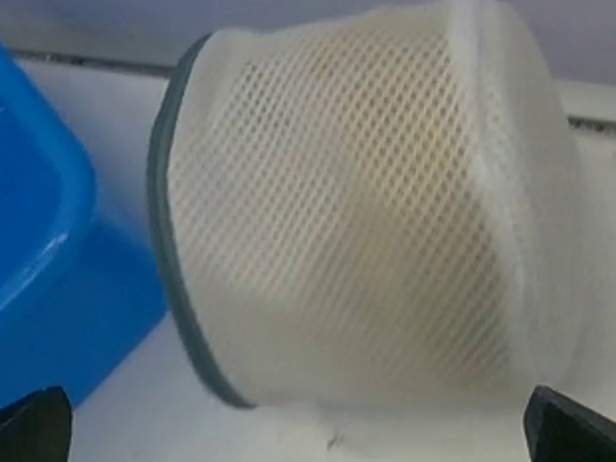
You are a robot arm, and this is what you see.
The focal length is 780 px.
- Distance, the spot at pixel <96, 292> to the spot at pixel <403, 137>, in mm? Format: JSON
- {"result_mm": 206}
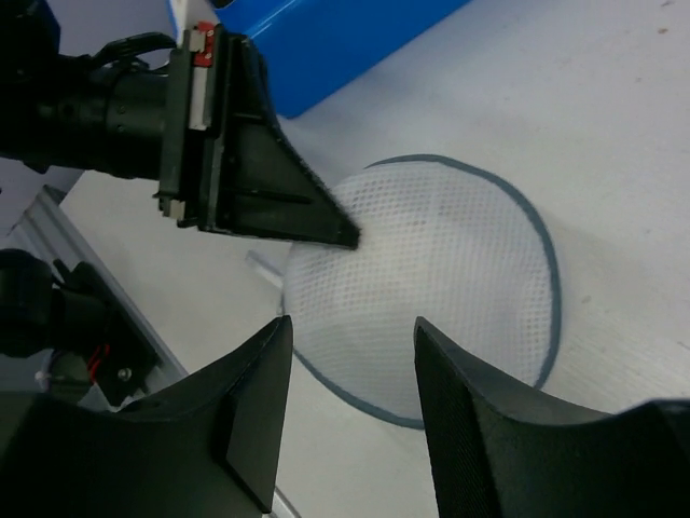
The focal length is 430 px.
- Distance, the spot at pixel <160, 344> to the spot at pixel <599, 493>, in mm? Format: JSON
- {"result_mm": 473}
